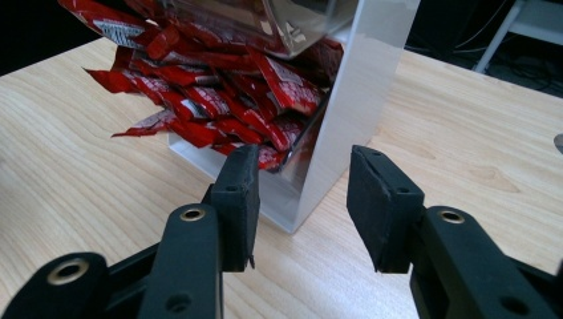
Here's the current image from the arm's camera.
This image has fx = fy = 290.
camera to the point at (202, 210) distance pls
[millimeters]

73 millimeters

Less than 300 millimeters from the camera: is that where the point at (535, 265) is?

Yes

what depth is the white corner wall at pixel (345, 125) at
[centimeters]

18.0 centimeters

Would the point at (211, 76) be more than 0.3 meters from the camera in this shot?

No

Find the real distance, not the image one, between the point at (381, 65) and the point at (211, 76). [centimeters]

10.6 centimeters

